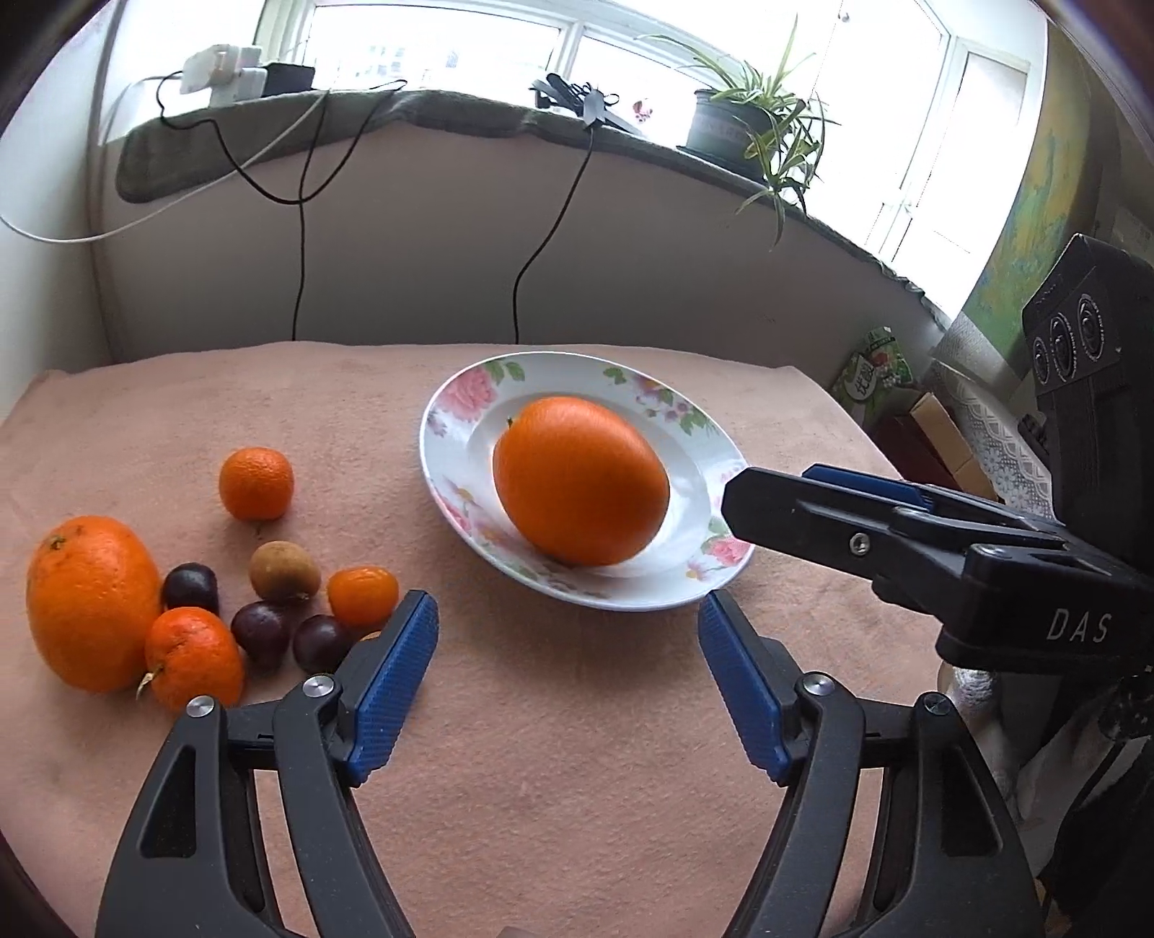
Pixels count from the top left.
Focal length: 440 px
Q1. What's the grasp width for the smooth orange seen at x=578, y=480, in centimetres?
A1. 7 centimetres or so.

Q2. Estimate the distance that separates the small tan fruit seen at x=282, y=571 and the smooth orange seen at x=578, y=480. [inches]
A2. They're about 5 inches apart.

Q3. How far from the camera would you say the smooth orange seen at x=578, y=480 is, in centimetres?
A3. Around 16 centimetres.

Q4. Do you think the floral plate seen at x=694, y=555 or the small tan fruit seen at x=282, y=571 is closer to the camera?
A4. The small tan fruit, I think.

